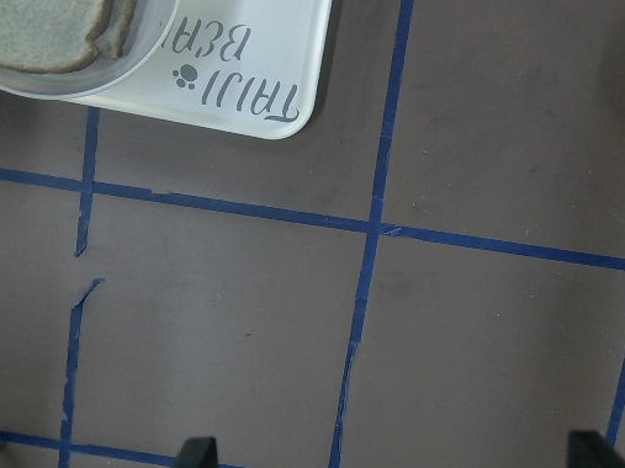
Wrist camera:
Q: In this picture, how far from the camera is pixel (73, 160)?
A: Around 0.495 m
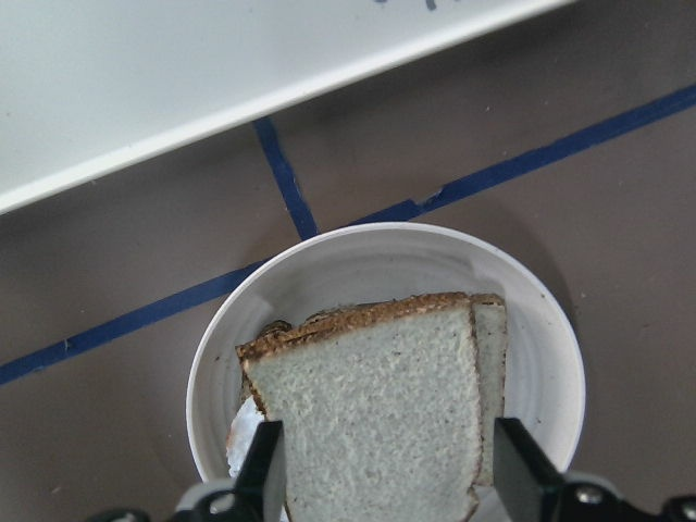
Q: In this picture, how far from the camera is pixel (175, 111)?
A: Around 0.235 m
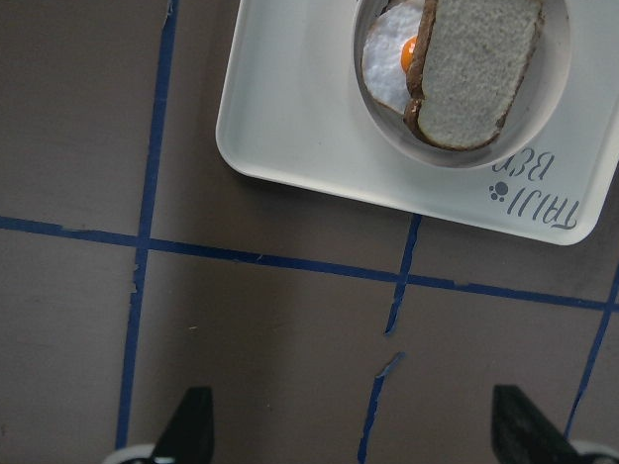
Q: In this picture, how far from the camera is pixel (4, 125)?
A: Around 0.398 m
